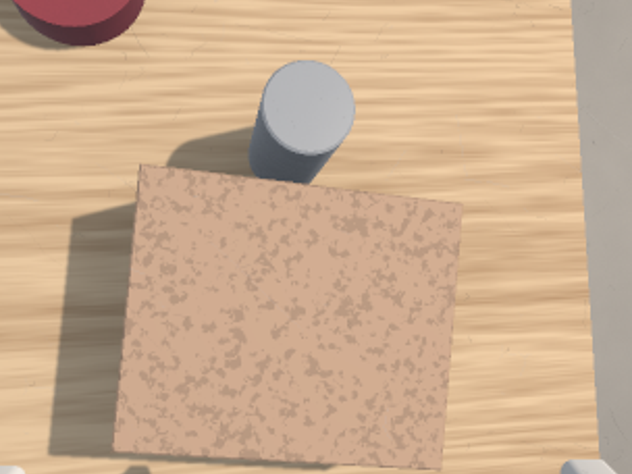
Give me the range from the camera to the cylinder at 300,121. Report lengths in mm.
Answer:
The depth is 222mm.
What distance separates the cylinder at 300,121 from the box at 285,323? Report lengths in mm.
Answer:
Close to 68mm.
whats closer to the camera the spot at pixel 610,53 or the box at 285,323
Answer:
Should be the box at 285,323.
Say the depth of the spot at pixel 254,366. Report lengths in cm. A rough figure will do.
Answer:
About 22cm.
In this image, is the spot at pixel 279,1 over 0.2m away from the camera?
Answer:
yes
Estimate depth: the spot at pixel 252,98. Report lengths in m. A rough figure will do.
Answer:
It's about 0.29m away.
